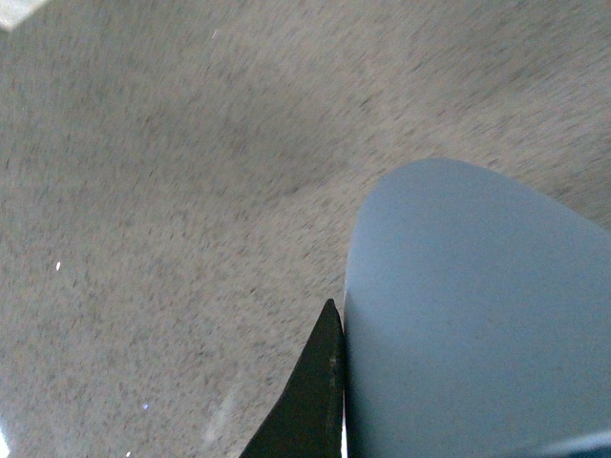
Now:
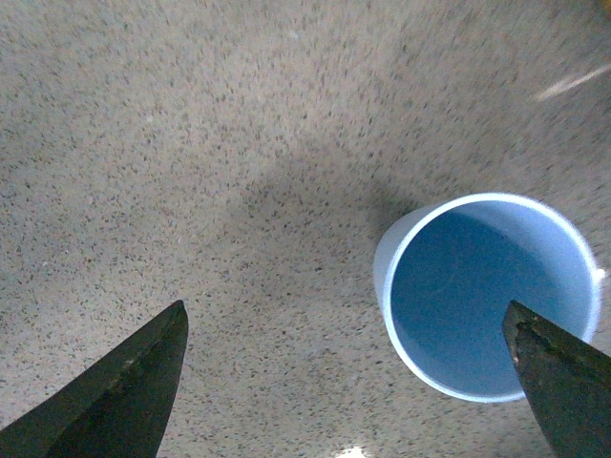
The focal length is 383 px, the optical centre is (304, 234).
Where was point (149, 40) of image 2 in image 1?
out of view
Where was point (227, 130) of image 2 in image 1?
out of view
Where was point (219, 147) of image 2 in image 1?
out of view
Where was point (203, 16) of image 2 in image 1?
out of view
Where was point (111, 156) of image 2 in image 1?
out of view
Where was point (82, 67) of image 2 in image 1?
out of view
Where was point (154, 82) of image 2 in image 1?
out of view
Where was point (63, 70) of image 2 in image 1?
out of view
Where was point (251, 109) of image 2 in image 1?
out of view
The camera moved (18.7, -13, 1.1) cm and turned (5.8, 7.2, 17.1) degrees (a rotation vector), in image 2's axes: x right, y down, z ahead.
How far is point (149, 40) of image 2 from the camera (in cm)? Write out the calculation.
In image 1: out of view, so can't triangulate
Depth ≈ 25.4 cm
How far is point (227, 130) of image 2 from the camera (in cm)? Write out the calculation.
In image 1: out of view, so can't triangulate
Depth ≈ 24.9 cm
